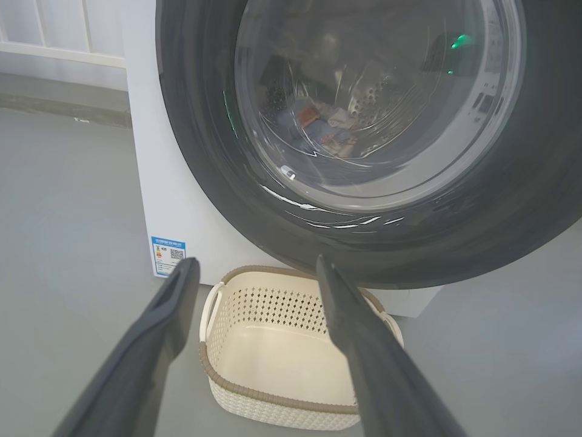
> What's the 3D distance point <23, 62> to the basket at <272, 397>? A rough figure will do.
58 inches
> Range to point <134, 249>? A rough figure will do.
26 inches
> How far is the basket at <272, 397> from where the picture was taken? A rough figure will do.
14 inches
